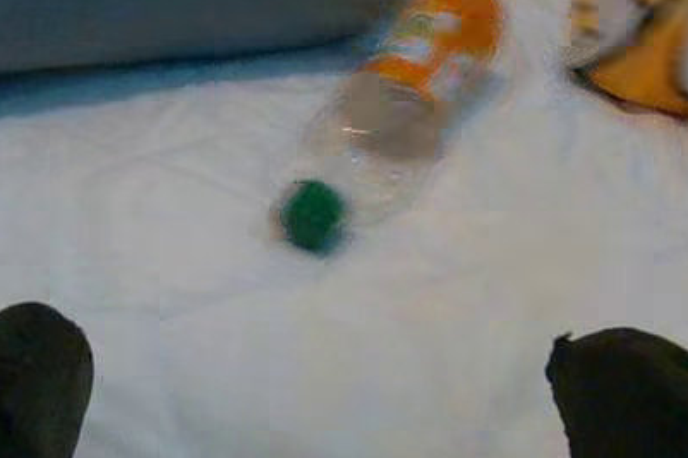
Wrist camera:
### At what distance from the camera does the green cap appear? Answer in cm.
31.5

### Give your best guess for how wide the green cap is. Answer in cm.
3.0

